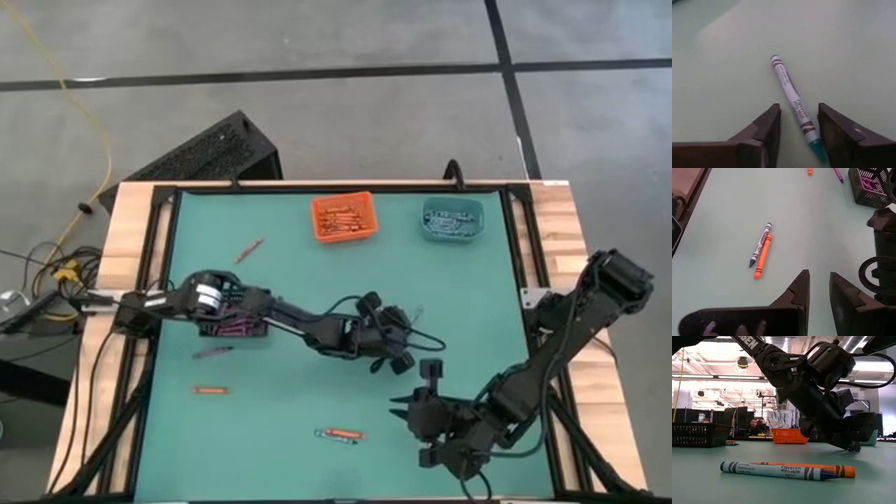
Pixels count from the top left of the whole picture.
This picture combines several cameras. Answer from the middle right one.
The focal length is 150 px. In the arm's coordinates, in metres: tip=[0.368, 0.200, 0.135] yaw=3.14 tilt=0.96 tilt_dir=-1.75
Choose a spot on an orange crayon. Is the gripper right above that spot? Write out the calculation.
Orange crayon: pixel (763, 256)
Where the gripper would land: (791, 314)
Error right in the picture ~ -0.052 m
Error up in the picture ~ 0.083 m
Picture right, in the arm's axes = (cos(yaw), sin(yaw)) = (cos(3.14), sin(3.14)) = (-1.000, 0.002)
Picture up, in the arm's axes = (-sin(yaw), cos(yaw)) = (-0.002, -1.000)
Move = error right * picture right + error up * picture up = -0.052 * (-1.000, 0.002) + 0.083 * (-0.002, -1.000) = (0.052, -0.083) m
Target = tip + move = (0.368, 0.200) + (0.052, -0.083) = (0.420, 0.117) m
Length of the move = sqrt(0.052**2 + (-0.083)**2) = 0.098 m
Lined up (within 0.02 m)? 0.098 >= 0.02, so no
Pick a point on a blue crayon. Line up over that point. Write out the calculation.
Blue crayon: pixel (760, 244)
Where the gripper would land: (791, 314)
Error right in the picture ~ -0.061 m
Error up in the picture ~ 0.105 m
Picture right, in the arm's axes = (cos(yaw), sin(yaw)) = (cos(3.14), sin(3.14)) = (-1.000, 0.002)
Picture up, in the arm's axes = (-sin(yaw), cos(yaw)) = (-0.002, -1.000)
Move = error right * picture right + error up * picture up = -0.061 * (-1.000, 0.002) + 0.105 * (-0.002, -1.000) = (0.061, -0.105) m
Target = tip + move = (0.368, 0.200) + (0.061, -0.105) = (0.429, 0.095) m
Length of the move = sqrt(0.061**2 + (-0.105)**2) = 0.121 m
Lined up before moving (within 0.02 m)? 0.121 >= 0.02, so no
